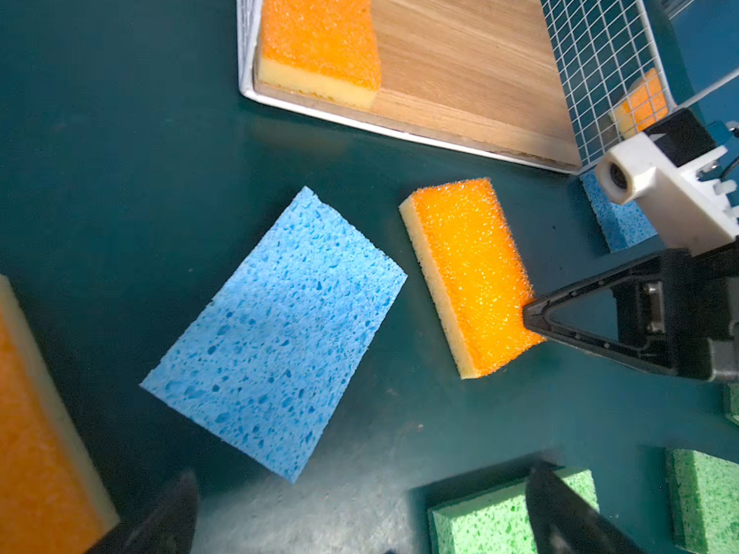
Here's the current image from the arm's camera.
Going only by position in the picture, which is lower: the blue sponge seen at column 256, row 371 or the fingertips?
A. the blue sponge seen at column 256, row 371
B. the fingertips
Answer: B.
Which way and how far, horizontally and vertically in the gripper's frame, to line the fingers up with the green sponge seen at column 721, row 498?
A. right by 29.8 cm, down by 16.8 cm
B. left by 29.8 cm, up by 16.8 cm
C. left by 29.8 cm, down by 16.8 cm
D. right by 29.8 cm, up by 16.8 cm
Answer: A.
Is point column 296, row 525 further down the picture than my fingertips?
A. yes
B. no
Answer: A.
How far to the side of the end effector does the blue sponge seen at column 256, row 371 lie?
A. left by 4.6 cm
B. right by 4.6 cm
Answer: A.
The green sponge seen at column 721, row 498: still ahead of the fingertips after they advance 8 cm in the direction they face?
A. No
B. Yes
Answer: B.
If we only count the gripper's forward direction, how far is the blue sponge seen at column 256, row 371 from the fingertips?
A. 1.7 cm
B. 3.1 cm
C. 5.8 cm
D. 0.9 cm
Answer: C.
